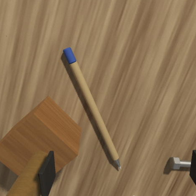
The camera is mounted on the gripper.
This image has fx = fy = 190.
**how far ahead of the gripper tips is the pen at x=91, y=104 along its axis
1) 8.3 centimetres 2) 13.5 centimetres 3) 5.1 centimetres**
1

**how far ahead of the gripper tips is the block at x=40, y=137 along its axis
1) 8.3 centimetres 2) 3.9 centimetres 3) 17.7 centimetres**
2

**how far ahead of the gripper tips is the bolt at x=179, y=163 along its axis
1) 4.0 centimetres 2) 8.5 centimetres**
2

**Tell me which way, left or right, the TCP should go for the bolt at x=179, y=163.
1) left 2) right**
2

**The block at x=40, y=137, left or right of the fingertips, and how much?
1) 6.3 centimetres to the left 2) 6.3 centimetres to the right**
1

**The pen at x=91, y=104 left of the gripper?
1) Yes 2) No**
1

